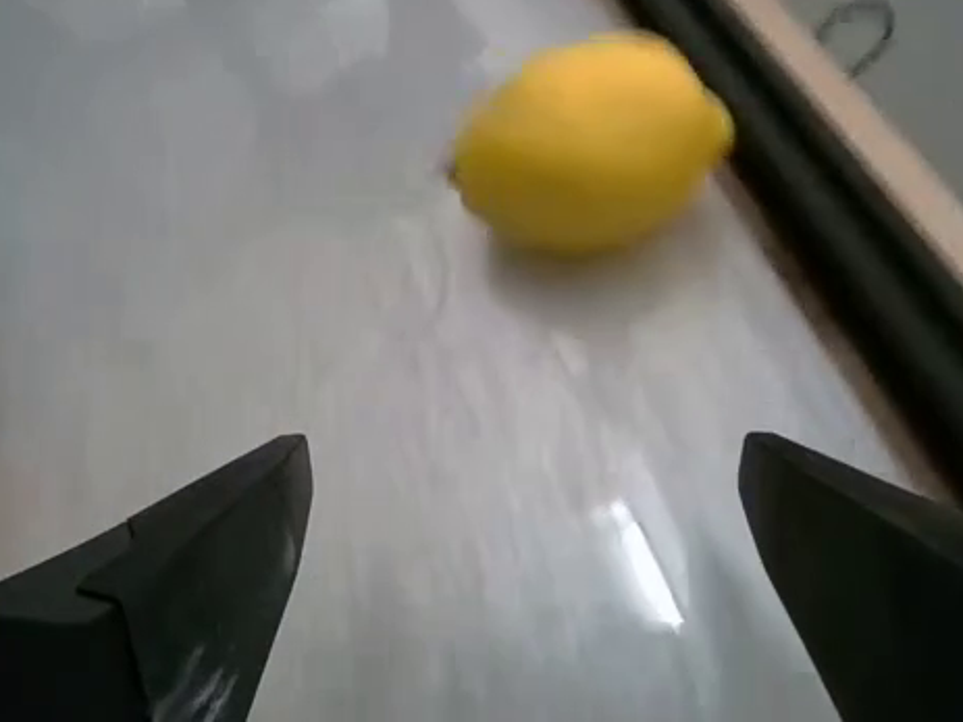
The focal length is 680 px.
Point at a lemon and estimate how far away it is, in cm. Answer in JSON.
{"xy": [595, 138], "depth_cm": 16.2}
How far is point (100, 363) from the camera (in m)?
0.21
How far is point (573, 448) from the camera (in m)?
0.17
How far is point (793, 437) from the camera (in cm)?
16.0
